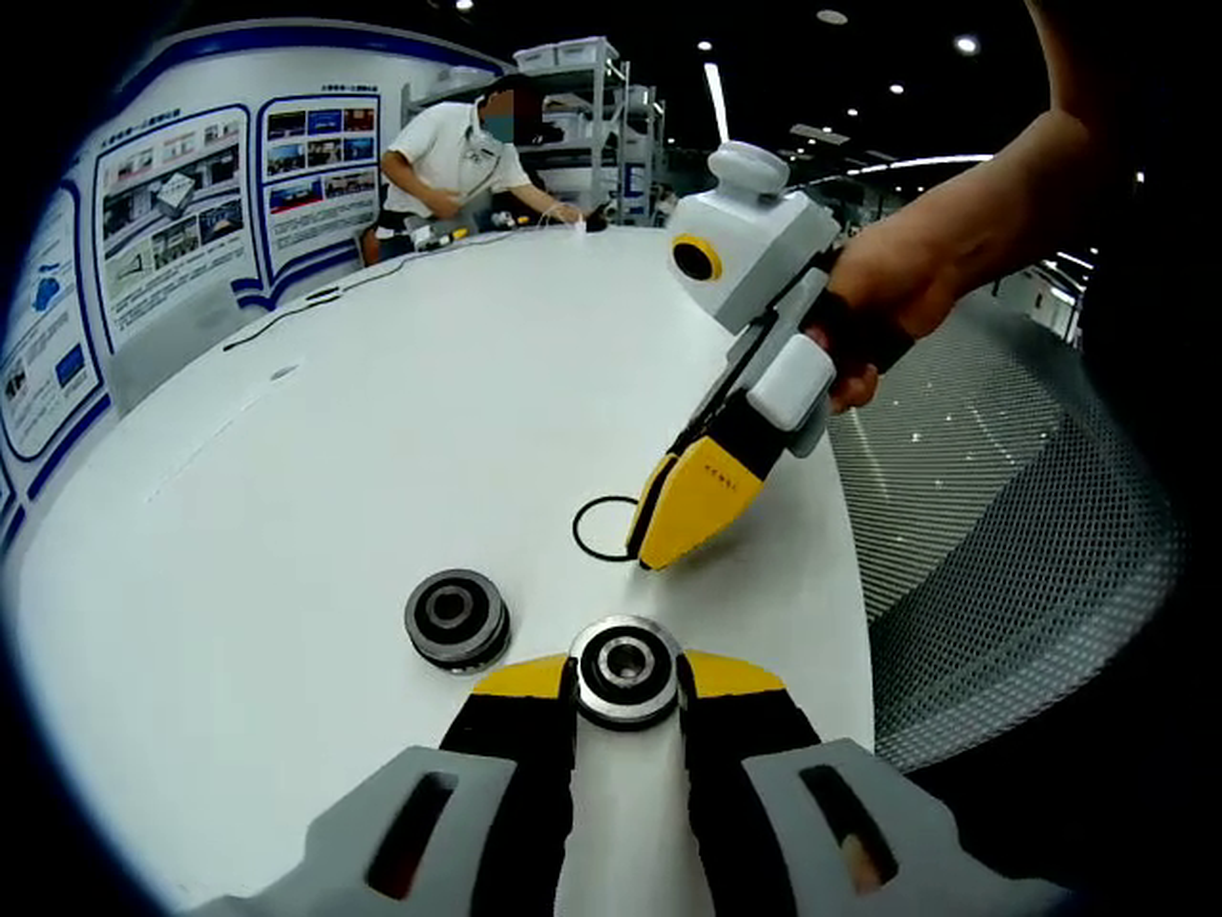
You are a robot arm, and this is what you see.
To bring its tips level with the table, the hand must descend 0.036 m.
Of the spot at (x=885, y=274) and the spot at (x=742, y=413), the spot at (x=885, y=274) is higher.
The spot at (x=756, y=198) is 0.158 m above the table.
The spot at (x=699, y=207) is 0.149 m above the table.
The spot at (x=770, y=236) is 0.141 m above the table.
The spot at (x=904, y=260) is 0.146 m above the table.
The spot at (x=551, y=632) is 0.000 m above the table.
